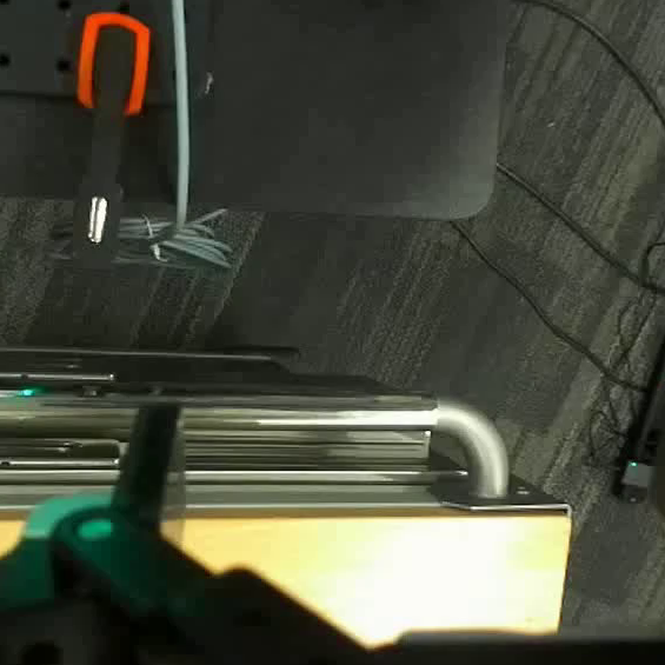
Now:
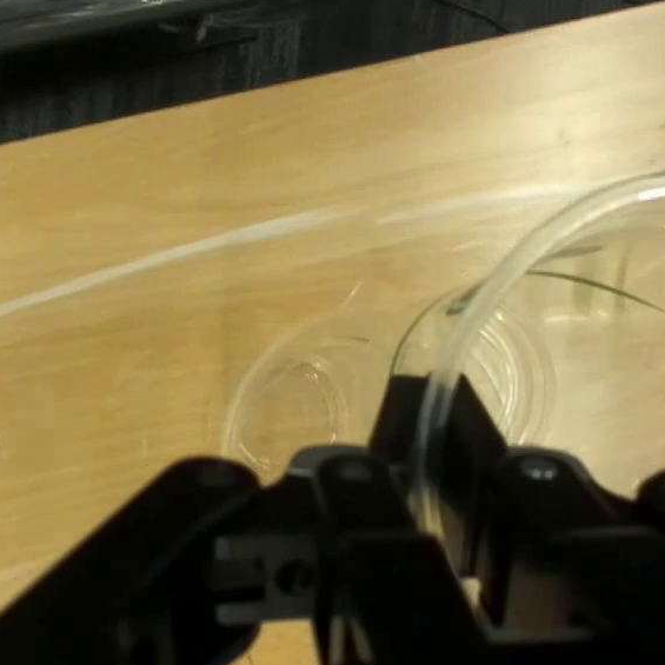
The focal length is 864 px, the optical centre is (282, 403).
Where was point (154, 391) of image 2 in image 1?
out of view
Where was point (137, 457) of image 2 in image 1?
out of view
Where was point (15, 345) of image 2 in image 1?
out of view
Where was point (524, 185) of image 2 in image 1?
hidden
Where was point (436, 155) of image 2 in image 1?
hidden
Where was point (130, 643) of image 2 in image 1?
on the gripper
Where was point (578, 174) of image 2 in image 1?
hidden
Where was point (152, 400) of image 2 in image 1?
out of view
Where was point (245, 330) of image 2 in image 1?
out of view
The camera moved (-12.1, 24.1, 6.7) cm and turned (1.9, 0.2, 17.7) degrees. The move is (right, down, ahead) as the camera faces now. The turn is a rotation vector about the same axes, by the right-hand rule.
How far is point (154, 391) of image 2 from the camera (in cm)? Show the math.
Same point in image 1: out of view, so can't triangulate
Depth ≈ 34.4 cm
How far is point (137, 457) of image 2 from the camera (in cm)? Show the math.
Same point in image 1: out of view, so can't triangulate
Depth ≈ 34.4 cm
